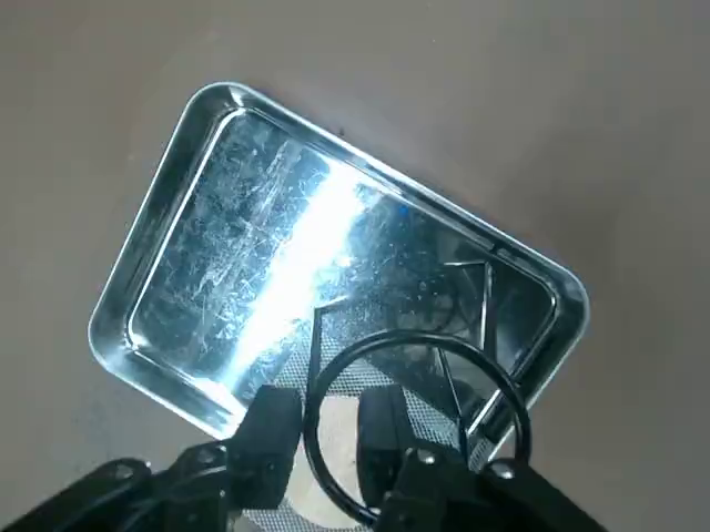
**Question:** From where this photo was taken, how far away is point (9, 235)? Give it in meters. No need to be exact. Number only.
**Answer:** 0.30

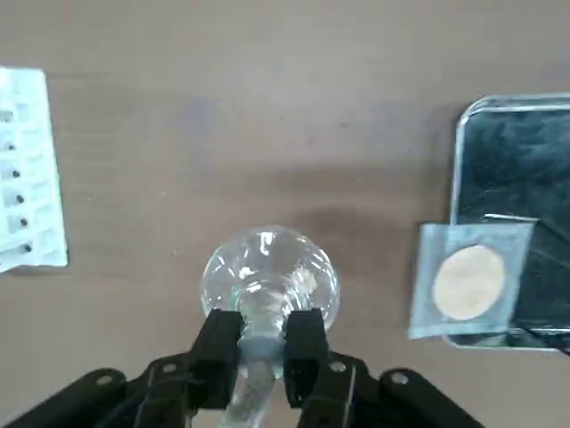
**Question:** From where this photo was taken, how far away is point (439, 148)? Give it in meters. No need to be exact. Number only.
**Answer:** 0.35

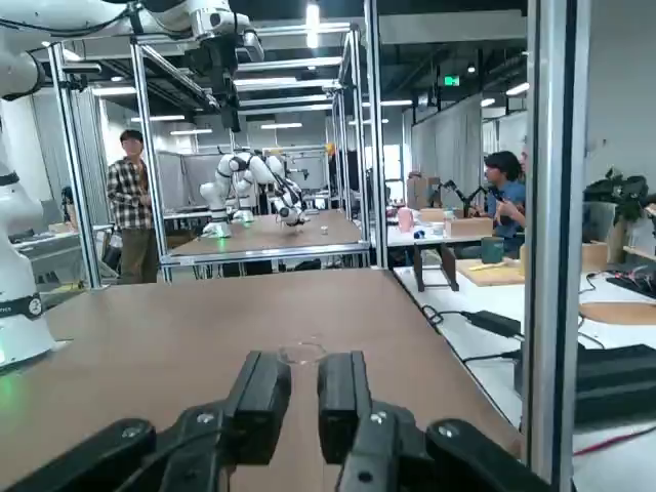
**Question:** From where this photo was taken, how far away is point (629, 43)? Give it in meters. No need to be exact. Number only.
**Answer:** 3.92

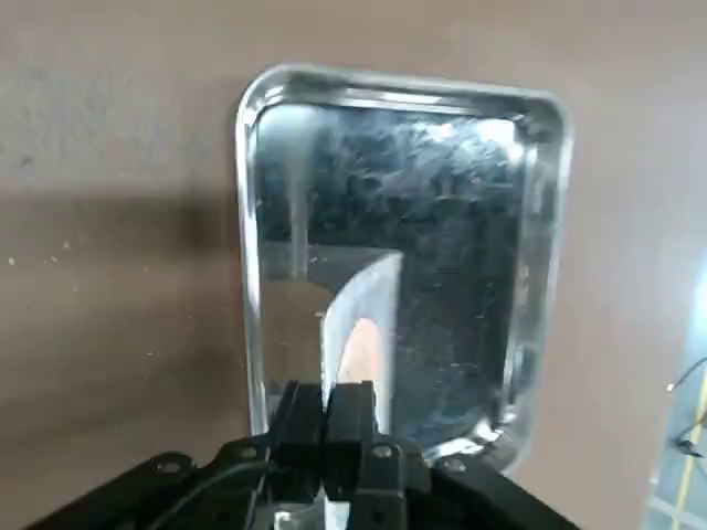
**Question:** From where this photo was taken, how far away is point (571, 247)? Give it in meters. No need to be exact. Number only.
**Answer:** 0.32

